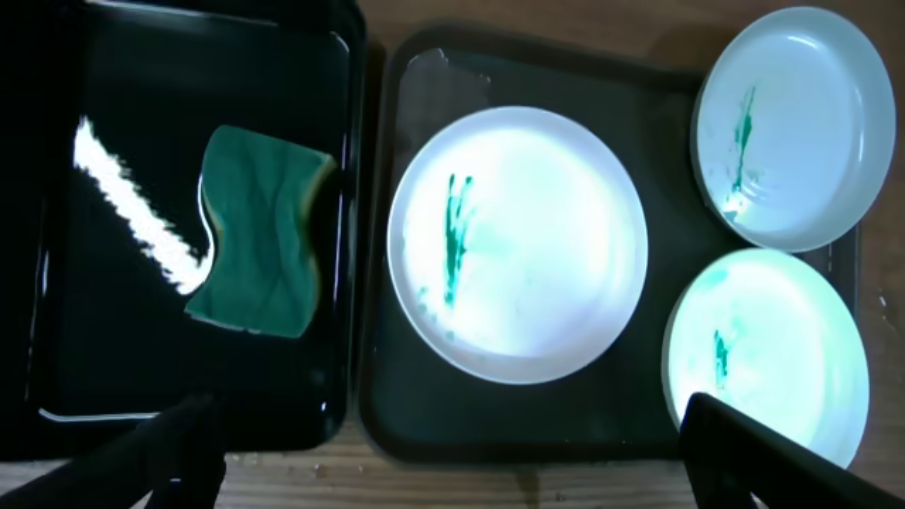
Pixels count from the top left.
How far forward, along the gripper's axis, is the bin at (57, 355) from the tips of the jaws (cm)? 13.7
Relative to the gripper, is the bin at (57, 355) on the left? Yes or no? Yes.
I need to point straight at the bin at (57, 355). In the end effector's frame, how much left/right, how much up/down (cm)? left: 22.6 and down: 9.4
